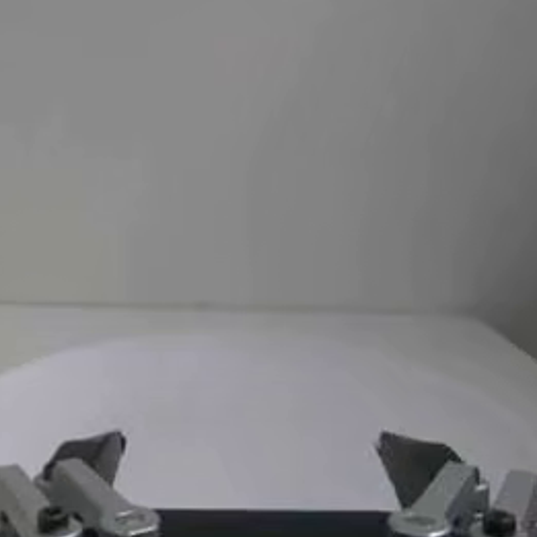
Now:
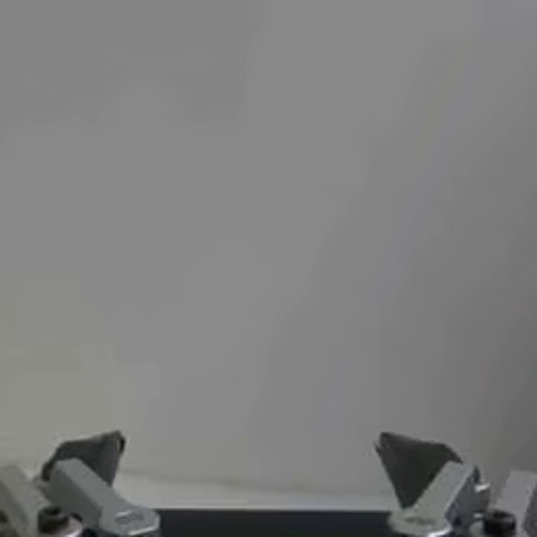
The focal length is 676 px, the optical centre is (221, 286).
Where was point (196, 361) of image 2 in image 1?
[159, 182]
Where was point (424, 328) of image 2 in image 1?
[401, 131]
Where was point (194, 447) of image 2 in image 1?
[164, 273]
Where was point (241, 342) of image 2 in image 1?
[205, 159]
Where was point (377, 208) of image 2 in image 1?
out of view
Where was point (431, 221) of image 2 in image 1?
[406, 9]
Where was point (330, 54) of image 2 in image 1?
out of view
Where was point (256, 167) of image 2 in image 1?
out of view
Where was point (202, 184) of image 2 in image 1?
out of view
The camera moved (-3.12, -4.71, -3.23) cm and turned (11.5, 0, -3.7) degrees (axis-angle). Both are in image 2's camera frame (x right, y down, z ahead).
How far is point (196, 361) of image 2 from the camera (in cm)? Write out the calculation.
In image 1: (159, 182)
Lens distortion: small
With the camera's turn undone = (159, 182) rotated by (-11.5, 0, 3.7) degrees = (162, 315)
Shift in y = 315 - 361 = -46 px
Pixels from centre = 315 - 286 = 29 px
Depth = (focal length × move down - pixels from centre × move ahead) / shift = (676 × (-4.71) - 29 × (-3.23)) / (-46) = (-3183.96 - (-93.67)) / (-46) = -3090.29 / (-46) = 67.2 cm
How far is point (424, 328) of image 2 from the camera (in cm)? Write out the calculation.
In image 1: (401, 131)
Lens distortion: small
With the camera's turn undone = (401, 131) rotated by (-11.5, 0, 3.7) degrees = (402, 281)
Shift in y = 281 - 328 = -47 px
Pixels from centre = 281 - 286 = -5 px
Depth = (focal length × move down - pixels from centre × move ahead) / shift = (676 × (-4.71) - (-5) × (-3.23)) / (-47) = (-3183.96 - 16.15) / (-47) = -3200.11 / (-47) = 68.1 cm
